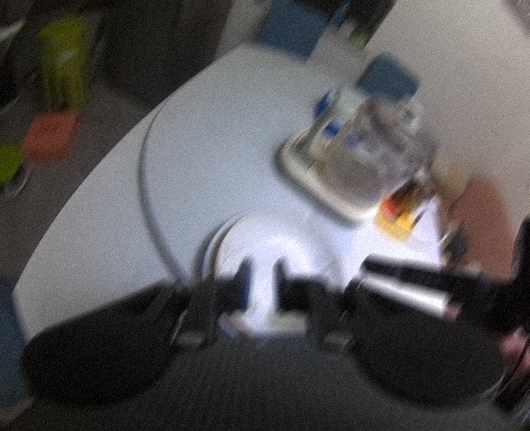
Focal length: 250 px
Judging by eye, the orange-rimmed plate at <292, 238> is 358 millimetres from the camera.
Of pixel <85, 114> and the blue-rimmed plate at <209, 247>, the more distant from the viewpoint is pixel <85, 114>.
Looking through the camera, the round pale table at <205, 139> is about 454 millimetres away.
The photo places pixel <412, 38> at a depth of 1101 millimetres.
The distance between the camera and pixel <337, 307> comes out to 80 millimetres.
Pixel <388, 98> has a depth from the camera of 1399 millimetres.
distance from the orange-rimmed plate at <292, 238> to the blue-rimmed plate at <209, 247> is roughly 120 millimetres
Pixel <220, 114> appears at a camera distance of 511 millimetres.
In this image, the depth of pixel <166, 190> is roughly 368 millimetres.
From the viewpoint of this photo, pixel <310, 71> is 864 millimetres away.
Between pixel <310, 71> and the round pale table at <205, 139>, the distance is 646 millimetres.
